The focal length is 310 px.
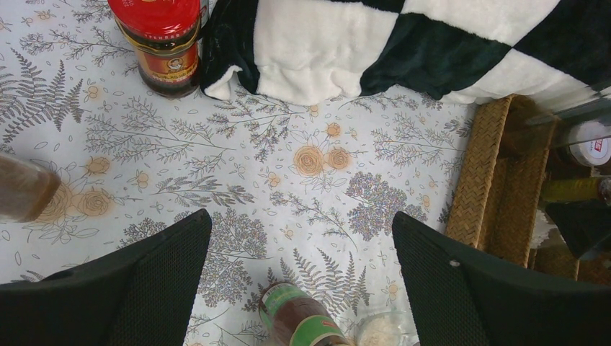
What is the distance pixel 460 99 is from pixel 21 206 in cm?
52.1

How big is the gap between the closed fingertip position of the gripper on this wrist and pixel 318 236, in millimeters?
239

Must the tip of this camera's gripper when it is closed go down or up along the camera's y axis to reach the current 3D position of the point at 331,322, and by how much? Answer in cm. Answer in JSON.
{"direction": "down", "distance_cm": 9.2}

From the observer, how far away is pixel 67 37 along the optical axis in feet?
1.090

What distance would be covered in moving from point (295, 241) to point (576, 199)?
38.3 cm

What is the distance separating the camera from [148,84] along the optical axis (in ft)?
1.086

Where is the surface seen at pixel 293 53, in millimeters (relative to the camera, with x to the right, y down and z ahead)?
(-15, -134, 337)

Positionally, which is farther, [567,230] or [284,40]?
[567,230]

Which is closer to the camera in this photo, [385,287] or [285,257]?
[285,257]

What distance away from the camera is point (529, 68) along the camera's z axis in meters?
0.356

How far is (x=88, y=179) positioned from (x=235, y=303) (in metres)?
0.202

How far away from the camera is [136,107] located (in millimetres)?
342

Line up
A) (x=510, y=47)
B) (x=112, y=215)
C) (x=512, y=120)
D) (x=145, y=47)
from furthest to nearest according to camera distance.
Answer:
(x=512, y=120) → (x=510, y=47) → (x=112, y=215) → (x=145, y=47)

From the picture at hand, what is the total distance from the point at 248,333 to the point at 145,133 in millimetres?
249

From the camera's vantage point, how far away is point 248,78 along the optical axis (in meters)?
0.357

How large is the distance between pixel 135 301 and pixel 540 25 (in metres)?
0.421

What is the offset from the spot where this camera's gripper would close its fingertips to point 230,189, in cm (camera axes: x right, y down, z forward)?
(-8.6, -0.3, 21.0)

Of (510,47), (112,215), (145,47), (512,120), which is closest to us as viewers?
(145,47)

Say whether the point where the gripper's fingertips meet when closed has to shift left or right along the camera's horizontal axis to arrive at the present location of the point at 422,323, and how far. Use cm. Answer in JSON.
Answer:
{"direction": "right", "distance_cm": 4.4}

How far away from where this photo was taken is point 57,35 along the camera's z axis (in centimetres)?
33.0

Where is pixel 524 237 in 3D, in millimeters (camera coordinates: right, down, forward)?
(288, 81, 405)

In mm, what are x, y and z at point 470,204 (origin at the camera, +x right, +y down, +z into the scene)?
(217, 37, 409)

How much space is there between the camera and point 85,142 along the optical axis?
0.322 metres

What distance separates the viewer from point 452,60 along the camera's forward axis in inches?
14.02

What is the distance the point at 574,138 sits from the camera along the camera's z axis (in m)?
0.381

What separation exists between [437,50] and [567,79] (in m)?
0.171
